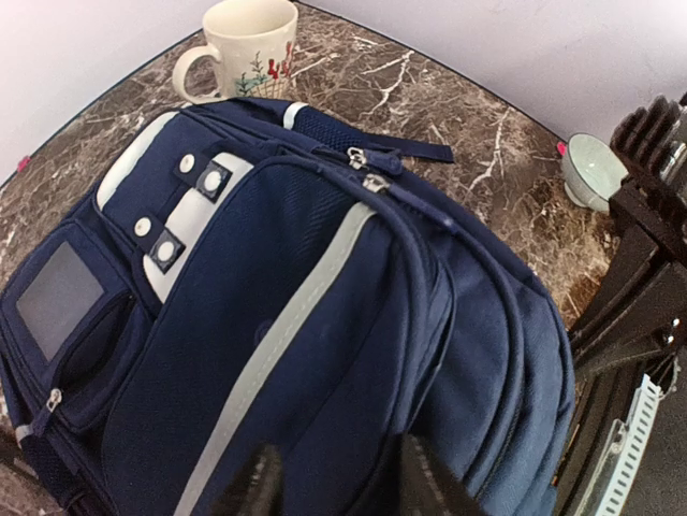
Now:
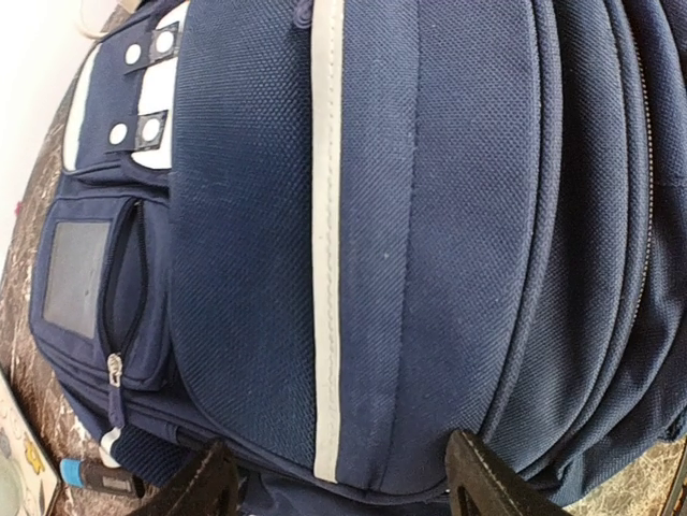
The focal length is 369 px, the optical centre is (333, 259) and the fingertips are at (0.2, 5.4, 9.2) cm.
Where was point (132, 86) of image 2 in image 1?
[172, 192]
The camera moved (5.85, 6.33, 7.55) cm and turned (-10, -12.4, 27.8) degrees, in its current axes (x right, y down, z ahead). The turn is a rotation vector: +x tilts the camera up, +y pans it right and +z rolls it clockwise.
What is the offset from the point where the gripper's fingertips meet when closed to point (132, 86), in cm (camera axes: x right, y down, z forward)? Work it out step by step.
Same point in image 1: (172, 192)
Lens distortion: too large to triangulate
Estimated depth ≈ 20.7 cm
Right of the camera ≈ -13.8 cm
Down from the camera ≈ -11.8 cm
From the fingertips = (right, down, depth) - fingertips = (-13.8, -11.8, 20.7) - (0.2, 5.4, 9.2) = (-14.0, -17.2, 11.5) cm
Between the fingers? no
